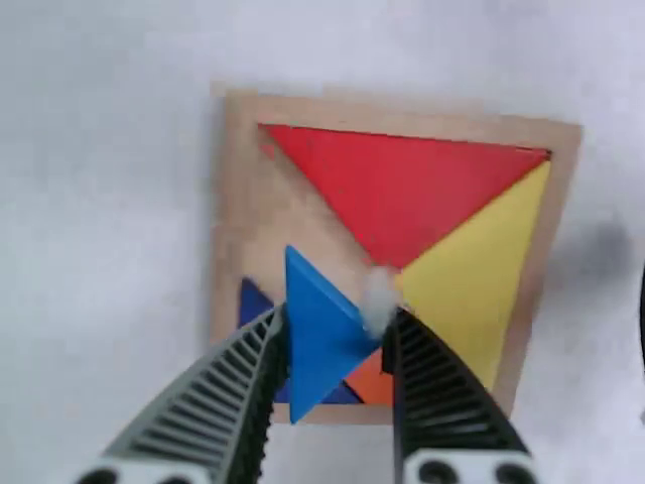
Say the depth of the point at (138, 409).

Estimated at 18 cm.

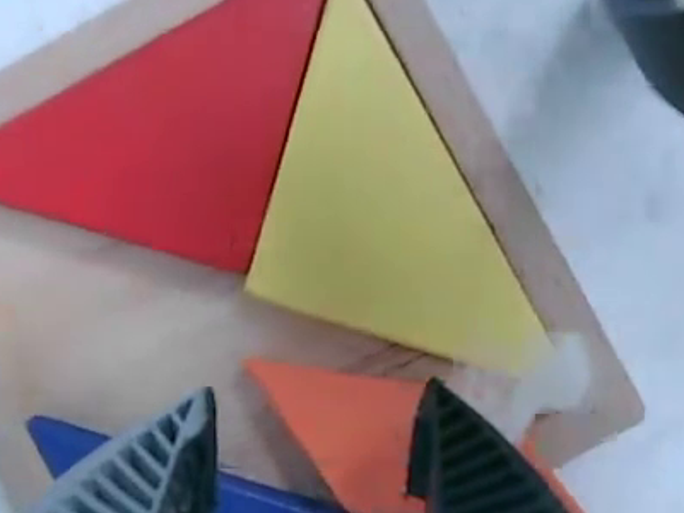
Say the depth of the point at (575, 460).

Estimated at 16 cm.

